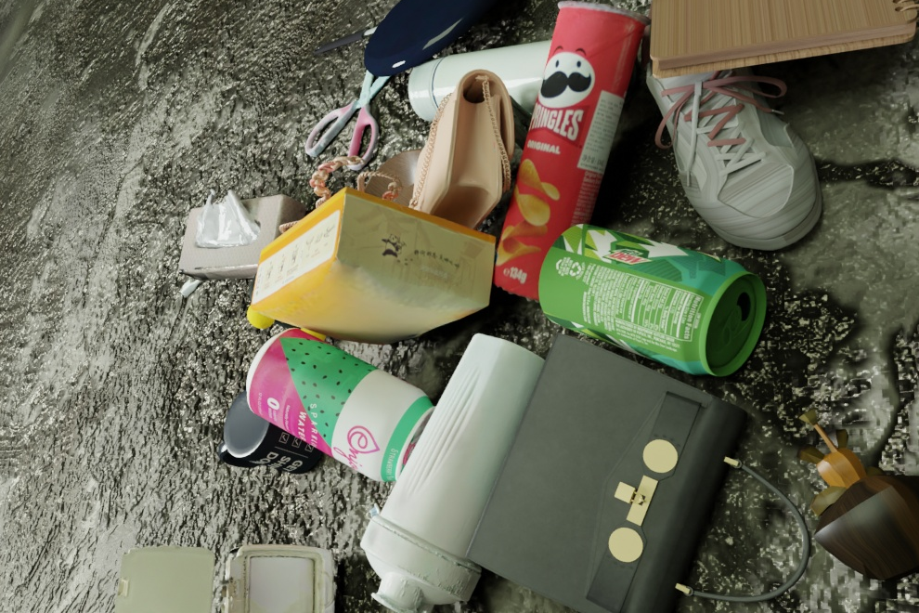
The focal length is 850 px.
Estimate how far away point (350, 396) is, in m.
0.72
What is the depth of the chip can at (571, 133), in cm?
69.2
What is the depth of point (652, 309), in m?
0.58
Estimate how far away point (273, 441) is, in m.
0.83
